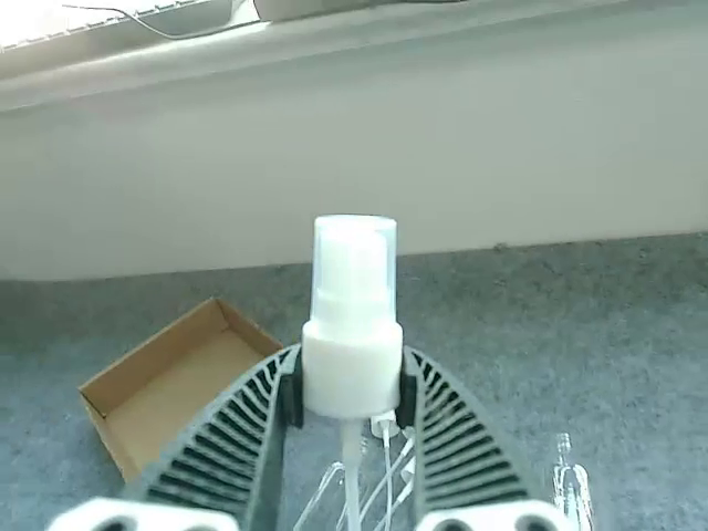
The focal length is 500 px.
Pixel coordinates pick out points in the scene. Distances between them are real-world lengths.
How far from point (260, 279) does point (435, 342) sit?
0.239 m

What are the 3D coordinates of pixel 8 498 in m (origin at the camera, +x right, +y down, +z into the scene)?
(-0.311, 0.201, 0.428)

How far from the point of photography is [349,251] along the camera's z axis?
0.110m

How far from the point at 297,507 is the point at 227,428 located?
1.022 ft

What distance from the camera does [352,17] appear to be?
0.388 m

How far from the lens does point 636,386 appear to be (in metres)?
0.384

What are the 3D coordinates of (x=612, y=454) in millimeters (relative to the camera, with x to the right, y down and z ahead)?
(171, 131, 348)

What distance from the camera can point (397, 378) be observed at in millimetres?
118

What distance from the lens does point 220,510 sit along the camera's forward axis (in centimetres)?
7.7

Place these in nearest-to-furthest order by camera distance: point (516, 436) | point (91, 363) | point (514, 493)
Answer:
point (514, 493), point (516, 436), point (91, 363)

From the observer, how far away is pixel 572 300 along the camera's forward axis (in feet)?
1.519

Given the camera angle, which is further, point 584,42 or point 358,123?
point 358,123

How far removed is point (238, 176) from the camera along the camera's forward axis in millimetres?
538

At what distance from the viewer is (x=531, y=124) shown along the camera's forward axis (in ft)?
1.498

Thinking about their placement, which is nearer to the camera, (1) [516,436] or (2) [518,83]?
(1) [516,436]

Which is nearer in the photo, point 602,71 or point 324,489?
point 324,489

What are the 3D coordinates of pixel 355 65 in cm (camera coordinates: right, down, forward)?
(-1.0, -17.8, 44.4)

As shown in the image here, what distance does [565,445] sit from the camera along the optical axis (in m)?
0.360

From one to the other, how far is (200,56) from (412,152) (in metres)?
0.208

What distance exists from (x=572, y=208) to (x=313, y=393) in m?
0.456

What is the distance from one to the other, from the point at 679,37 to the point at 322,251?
1.378 feet

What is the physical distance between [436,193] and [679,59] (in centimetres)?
23.2

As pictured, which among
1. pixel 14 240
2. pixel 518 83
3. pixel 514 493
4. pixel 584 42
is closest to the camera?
pixel 514 493
